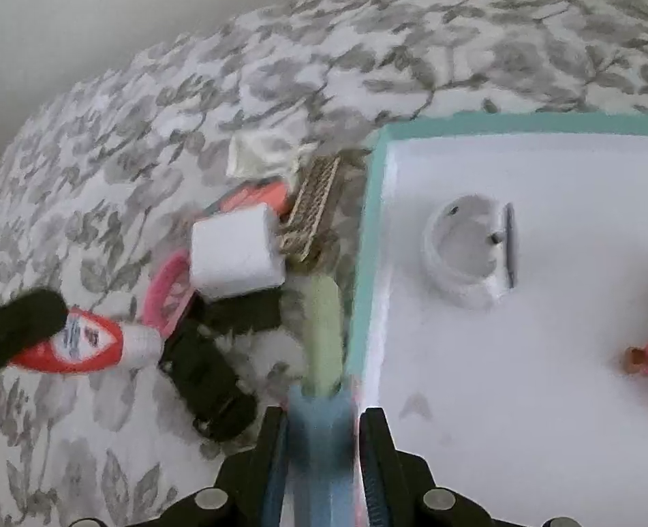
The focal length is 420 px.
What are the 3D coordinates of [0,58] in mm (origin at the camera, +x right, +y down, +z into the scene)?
(-723, -495, 657)

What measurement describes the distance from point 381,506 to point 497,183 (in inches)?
7.95

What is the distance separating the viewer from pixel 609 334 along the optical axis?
166 mm

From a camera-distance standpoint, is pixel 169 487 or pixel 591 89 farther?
pixel 591 89

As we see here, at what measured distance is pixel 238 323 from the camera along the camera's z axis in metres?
0.225

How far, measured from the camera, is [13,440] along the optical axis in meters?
0.269

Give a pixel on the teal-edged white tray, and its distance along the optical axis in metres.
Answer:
[366, 266], 0.204 metres

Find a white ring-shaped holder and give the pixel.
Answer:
(472, 253)

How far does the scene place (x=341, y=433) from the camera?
110 millimetres

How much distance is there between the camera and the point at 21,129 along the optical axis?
71.2 cm

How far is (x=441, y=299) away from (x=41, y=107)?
93.5 cm

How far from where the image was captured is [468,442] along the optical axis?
168 mm

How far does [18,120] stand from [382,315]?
44.06 inches

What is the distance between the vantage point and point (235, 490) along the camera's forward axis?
8.1 centimetres

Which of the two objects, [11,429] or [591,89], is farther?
[11,429]

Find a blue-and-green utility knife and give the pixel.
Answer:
[322, 463]

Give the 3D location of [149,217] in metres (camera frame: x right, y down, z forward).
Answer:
(-0.147, -0.041, 0.334)

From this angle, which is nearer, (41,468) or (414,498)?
(414,498)

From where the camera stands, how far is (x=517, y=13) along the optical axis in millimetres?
320

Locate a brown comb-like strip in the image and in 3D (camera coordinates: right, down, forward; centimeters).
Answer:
[315, 208], at (-0.5, -3.3, 25.2)

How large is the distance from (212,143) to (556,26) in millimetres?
334
